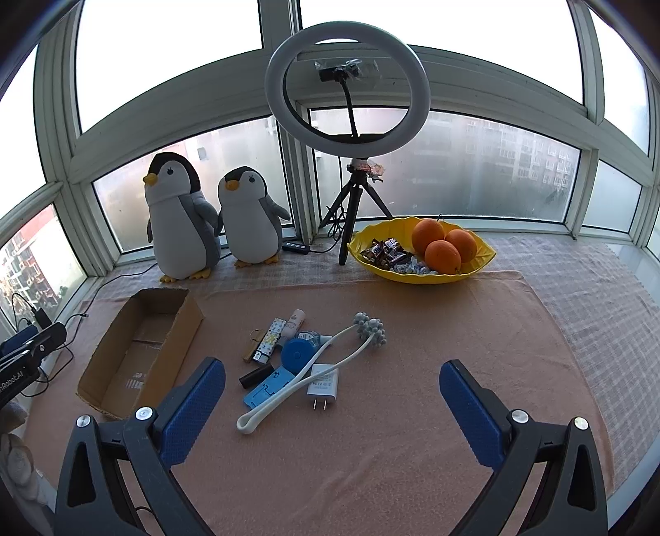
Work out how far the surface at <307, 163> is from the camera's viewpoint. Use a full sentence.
Relative to the camera, the surface at <307, 163> sits at a depth of 491 millimetres.
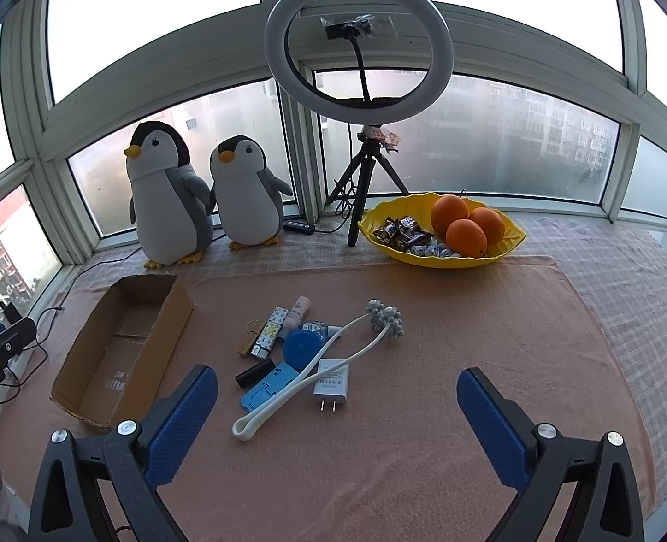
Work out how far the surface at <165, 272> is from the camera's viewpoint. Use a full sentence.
Relative to the camera, the surface at <165, 272> sits at a depth of 517 millimetres.
